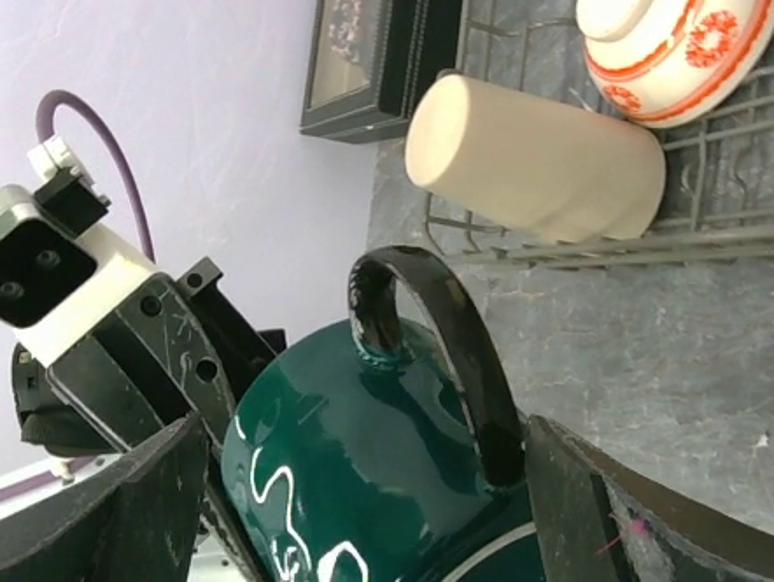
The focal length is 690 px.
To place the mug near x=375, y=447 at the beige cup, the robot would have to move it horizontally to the right in the image.
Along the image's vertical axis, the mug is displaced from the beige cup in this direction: down.
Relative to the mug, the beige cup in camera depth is farther.
